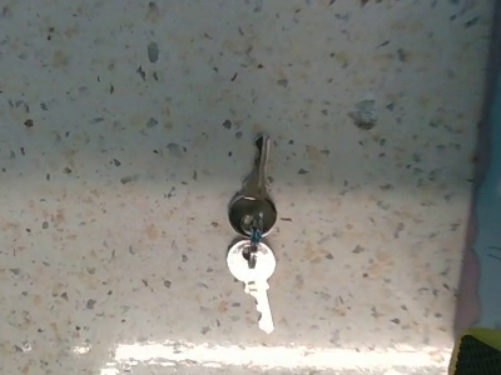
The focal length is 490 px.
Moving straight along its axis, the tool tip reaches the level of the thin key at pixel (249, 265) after 4.7 cm.
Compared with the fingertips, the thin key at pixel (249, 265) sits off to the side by 1.1 cm right.
